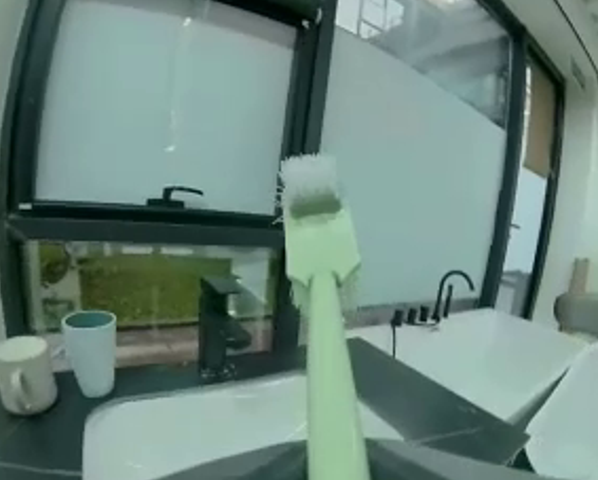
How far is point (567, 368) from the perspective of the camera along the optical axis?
3.949ft

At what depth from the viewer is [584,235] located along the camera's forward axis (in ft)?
9.131

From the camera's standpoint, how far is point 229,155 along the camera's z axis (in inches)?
50.03

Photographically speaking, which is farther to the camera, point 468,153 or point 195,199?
point 468,153

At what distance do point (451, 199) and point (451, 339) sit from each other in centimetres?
96.2

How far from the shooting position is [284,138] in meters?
1.364

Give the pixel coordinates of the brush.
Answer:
(328,394)

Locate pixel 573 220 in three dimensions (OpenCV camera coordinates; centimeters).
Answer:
(298.1, -29.0, 277.7)

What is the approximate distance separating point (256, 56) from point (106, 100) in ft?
1.985

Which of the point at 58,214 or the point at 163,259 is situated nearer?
the point at 58,214

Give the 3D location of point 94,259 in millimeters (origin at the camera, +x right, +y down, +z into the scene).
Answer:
(-745, 54, 1075)

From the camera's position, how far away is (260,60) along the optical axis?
1.268m

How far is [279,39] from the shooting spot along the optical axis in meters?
1.288

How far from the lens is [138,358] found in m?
1.194

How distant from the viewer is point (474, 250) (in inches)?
90.17

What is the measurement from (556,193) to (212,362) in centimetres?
390.2

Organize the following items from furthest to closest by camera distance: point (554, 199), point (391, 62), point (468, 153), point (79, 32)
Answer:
point (554, 199), point (468, 153), point (391, 62), point (79, 32)

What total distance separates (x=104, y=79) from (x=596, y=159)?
4.469 metres
